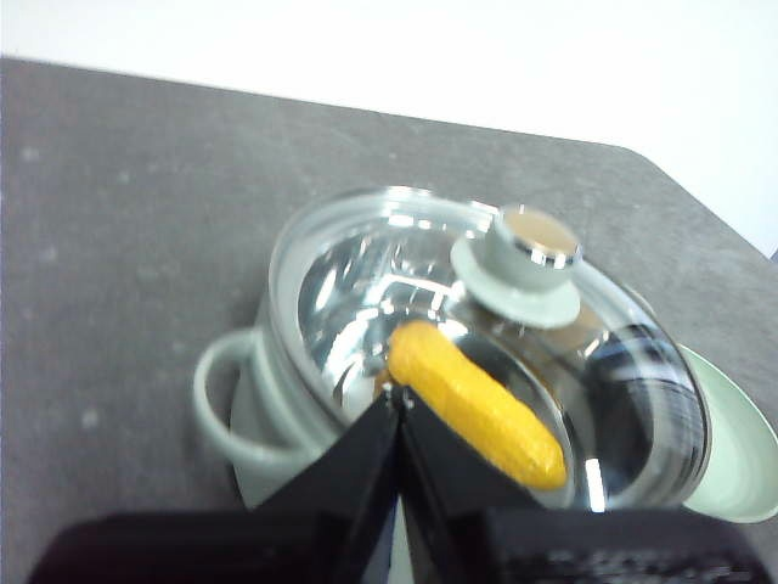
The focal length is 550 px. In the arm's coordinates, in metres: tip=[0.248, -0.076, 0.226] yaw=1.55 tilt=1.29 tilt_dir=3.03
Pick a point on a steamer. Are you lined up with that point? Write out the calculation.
Steamer: at (261, 426)
Where the gripper would land if it went straight down: below the picture
Offset right in the picture ≈ -0.031 m
Offset up in the picture ≈ 0.077 m
Picture right, in the arm's axes = (cos(yaw), sin(yaw)) = (cos(1.55), sin(1.55)) = (0.021, 1.000)
Picture up, in the arm's axes = (-sin(yaw), cos(yaw)) = (-1.000, 0.021)
Move = offset right · picture right + offset up · picture up = -0.031 · (0.021, 1.000) + 0.077 · (-1.000, 0.021) = (-0.078, -0.029) m
New position = tip + move = (0.248, -0.076) + (-0.078, -0.029) = (0.170, -0.105) m
Distance to move = √((-0.078)² + (-0.029)²) = 0.083 m
Lined up (within 0.02 m)? 0.083 ≥ 0.02, so no
